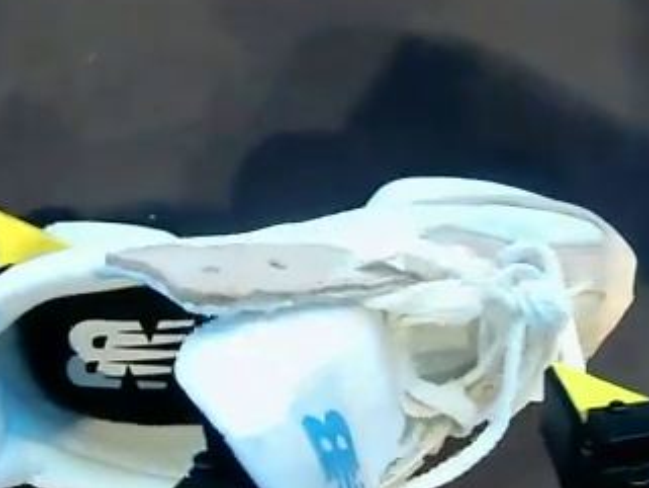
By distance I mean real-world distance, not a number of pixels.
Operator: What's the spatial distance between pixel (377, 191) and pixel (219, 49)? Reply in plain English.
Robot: The Euclidean distance from pixel (377, 191) to pixel (219, 49) measures 10.3 centimetres.
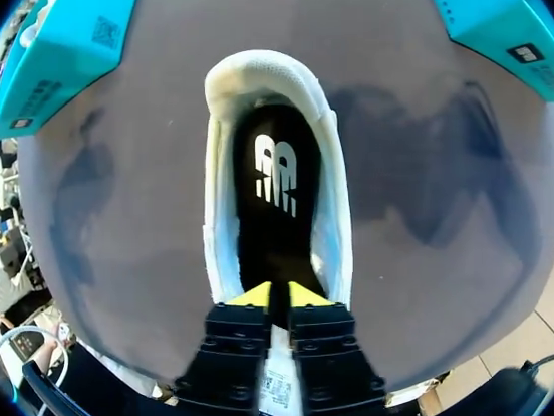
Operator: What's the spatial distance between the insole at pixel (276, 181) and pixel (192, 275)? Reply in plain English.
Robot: The Euclidean distance from the insole at pixel (276, 181) to pixel (192, 275) measures 16.6 centimetres.
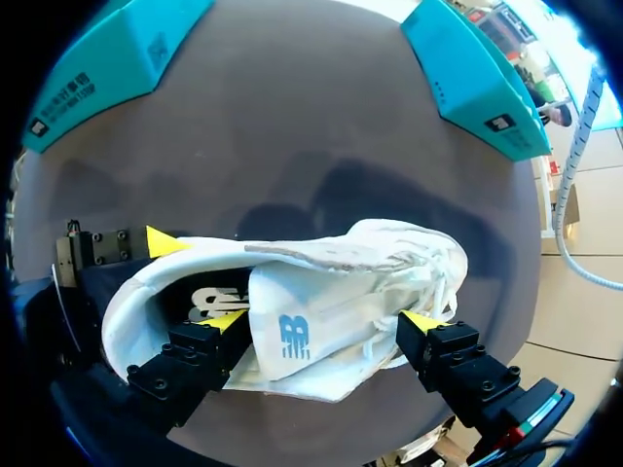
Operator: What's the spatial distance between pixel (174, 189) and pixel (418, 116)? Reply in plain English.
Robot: The Euclidean distance from pixel (174, 189) to pixel (418, 116) measures 31.2 centimetres.
